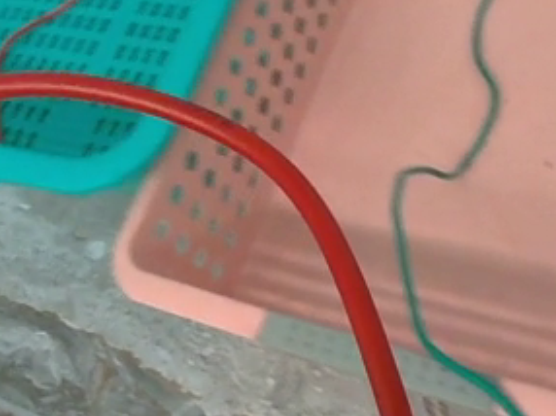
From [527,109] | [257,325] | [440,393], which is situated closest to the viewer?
[440,393]

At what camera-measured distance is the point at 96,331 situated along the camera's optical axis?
1.216ft

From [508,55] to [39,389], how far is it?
268mm

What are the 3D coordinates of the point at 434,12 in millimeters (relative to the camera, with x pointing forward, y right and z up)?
(378, 80, 100)

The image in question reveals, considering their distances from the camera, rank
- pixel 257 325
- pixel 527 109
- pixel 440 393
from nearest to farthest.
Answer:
pixel 440 393 < pixel 257 325 < pixel 527 109

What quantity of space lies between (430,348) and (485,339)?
0.078 ft

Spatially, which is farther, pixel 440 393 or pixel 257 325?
pixel 257 325

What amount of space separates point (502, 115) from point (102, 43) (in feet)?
0.746

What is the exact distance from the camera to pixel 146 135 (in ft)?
0.891

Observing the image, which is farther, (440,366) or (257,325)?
(257,325)

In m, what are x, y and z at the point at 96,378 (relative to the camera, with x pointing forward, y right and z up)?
(0.361, -0.080, -0.076)

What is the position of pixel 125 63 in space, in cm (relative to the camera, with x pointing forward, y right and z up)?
(42.7, -8.1, 7.9)

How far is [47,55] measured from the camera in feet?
1.471

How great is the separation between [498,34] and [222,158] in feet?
0.493

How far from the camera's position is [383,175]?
351mm

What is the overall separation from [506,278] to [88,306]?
19.5 cm

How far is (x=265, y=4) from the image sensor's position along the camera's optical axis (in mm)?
326

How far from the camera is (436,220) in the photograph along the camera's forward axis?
334 mm

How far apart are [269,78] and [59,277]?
14.3cm

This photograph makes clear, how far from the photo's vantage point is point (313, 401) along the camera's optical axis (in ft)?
1.059

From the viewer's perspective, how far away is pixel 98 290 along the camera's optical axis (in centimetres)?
37.9

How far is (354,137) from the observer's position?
364 millimetres
